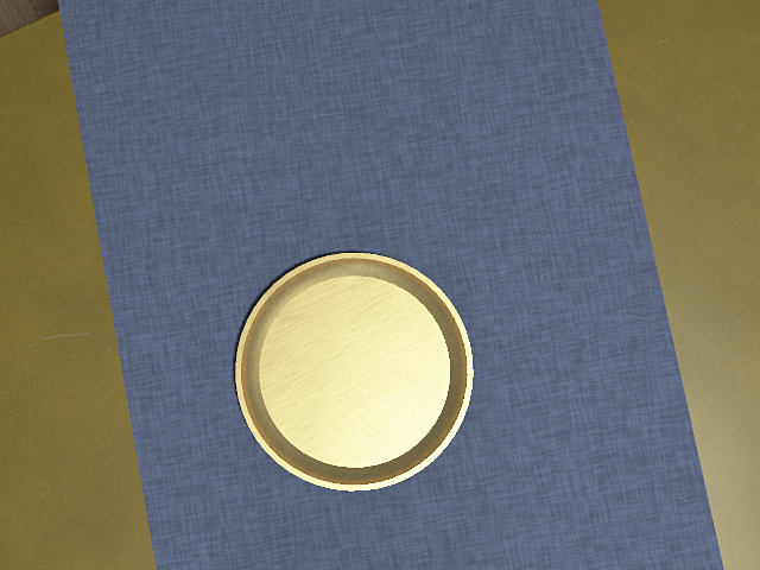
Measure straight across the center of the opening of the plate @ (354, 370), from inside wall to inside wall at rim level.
15 centimetres.
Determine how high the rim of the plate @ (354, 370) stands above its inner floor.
1 centimetre.
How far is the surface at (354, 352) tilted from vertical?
90 degrees.
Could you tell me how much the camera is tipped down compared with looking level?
84 degrees.
